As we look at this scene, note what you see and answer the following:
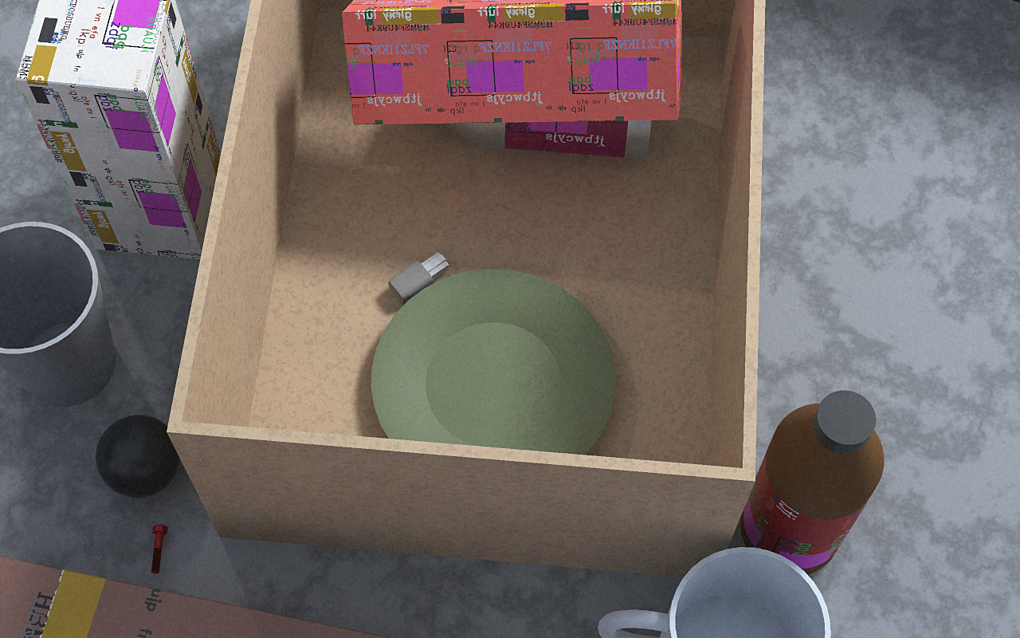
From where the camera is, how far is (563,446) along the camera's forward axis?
0.978 m

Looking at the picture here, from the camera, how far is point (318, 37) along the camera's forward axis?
3.690 feet

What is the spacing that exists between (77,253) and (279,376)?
0.149 meters

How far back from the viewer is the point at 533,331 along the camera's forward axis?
1020 mm

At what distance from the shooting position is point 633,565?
3.105ft

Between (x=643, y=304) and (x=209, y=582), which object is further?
(x=643, y=304)

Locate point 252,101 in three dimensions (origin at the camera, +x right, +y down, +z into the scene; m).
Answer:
(-0.150, -0.126, 0.928)

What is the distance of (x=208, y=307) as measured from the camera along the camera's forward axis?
0.857 m

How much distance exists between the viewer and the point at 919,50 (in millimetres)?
1126

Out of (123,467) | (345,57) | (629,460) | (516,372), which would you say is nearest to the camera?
(629,460)

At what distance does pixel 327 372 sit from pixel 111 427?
0.458ft

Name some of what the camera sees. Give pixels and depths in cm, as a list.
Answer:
- plug (417, 277): 102.5 cm
- bolt (158, 546): 95.7 cm

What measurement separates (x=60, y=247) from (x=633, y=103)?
35.4 cm

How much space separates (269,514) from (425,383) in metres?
0.140

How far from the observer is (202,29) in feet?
3.711

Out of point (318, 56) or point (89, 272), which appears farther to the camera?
point (318, 56)

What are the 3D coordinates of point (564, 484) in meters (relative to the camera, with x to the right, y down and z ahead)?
(0.028, 0.086, 0.832)

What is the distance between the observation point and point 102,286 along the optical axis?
3.415 ft
